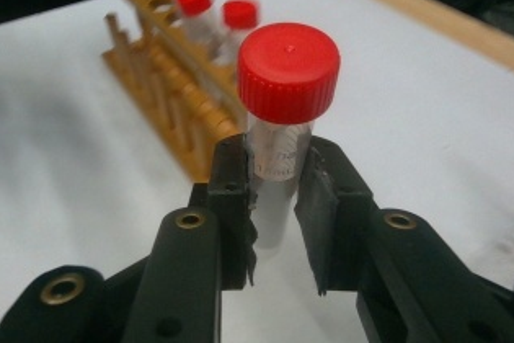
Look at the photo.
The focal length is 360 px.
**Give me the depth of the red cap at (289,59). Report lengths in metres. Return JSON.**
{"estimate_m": 0.060}

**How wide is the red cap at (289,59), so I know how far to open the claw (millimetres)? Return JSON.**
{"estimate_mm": 17}

